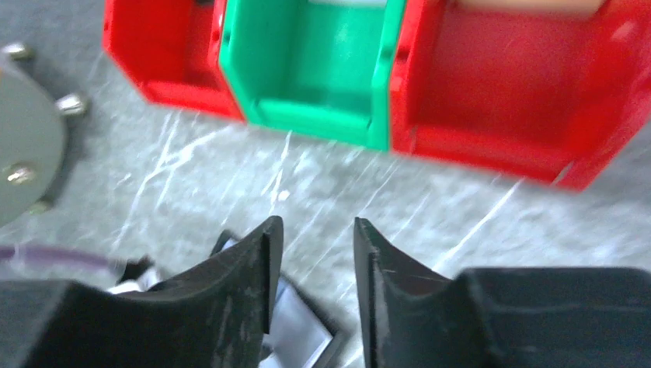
Checking: how far is the surface at (432, 330) from my camera right now? 4.7 cm
Check whether the distance from the camera to the surface at (46, 198) is below 20 cm. Nope
Measure the straight-line distance from the surface at (46, 198) to the surface at (549, 220). 57.4 cm
What depth would a depth sensor at the camera report for the surface at (273, 286)? 12.8 cm
Looking at this photo, is the surface at (389, 290) farther from the camera than the surface at (222, 122)? Nope
If you measured from the camera, how much farther would the surface at (88, 133) be than the surface at (549, 220)? 17.7 cm
